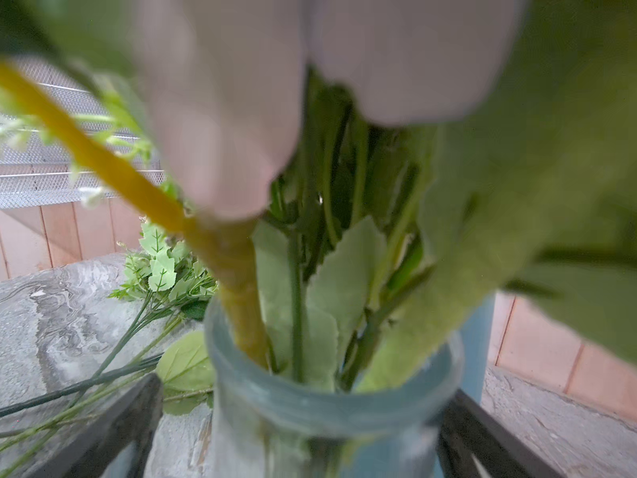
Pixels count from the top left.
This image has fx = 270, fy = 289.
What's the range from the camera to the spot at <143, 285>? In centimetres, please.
37.8 cm
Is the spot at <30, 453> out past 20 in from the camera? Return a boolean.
false
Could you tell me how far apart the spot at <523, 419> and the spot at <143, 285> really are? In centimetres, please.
49.2 cm
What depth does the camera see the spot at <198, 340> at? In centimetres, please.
26.8 cm
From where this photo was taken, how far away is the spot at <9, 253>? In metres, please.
0.466 m
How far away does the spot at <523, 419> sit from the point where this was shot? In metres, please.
0.303 m
